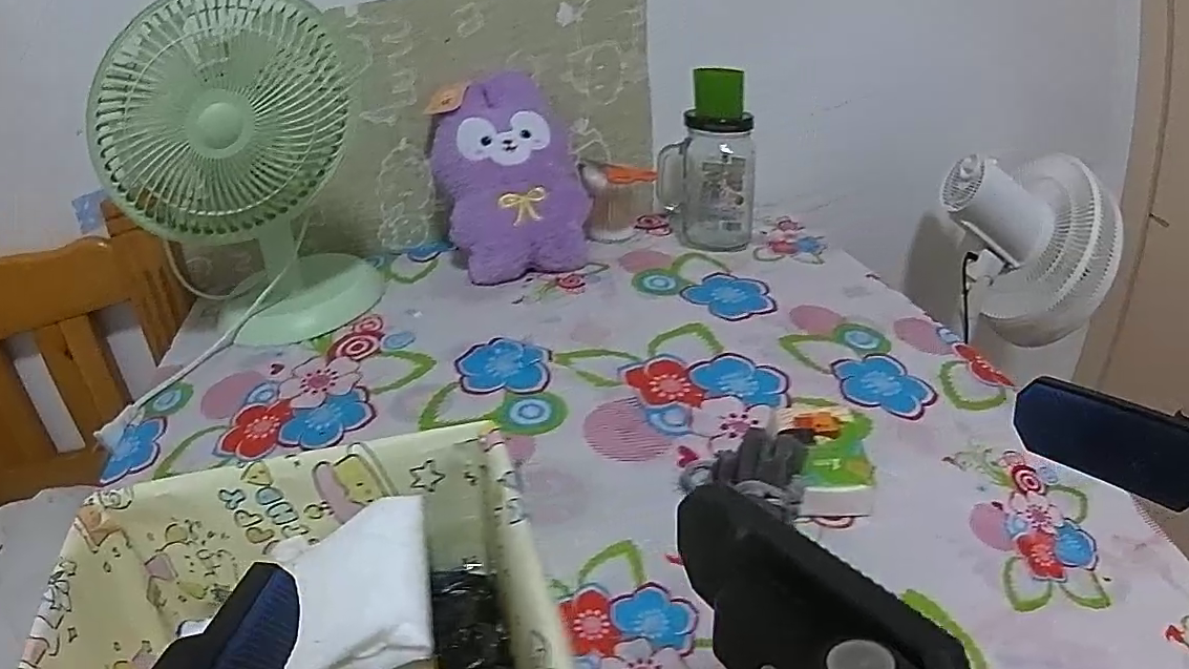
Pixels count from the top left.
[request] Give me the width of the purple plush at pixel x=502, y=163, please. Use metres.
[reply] 0.129m
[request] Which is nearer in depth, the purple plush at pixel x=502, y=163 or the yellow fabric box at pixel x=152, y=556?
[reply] the yellow fabric box
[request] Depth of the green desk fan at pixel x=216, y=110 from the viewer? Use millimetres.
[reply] 394mm
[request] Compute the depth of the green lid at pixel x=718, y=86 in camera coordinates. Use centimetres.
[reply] 55.0cm
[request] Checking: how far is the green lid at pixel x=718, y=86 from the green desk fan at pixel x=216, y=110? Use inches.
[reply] 17.6in
